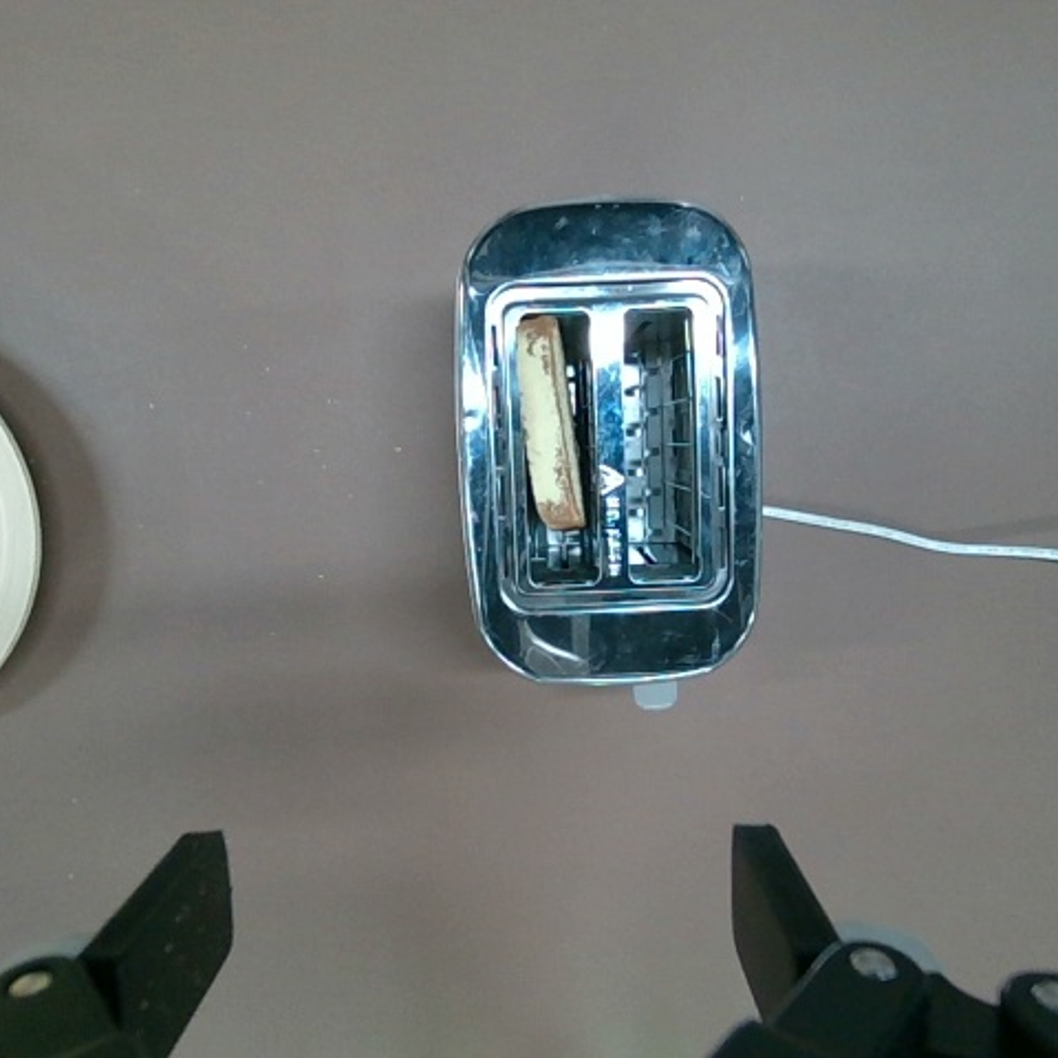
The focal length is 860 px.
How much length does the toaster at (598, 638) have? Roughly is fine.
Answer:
About 10 in.
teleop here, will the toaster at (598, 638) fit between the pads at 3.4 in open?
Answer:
No.
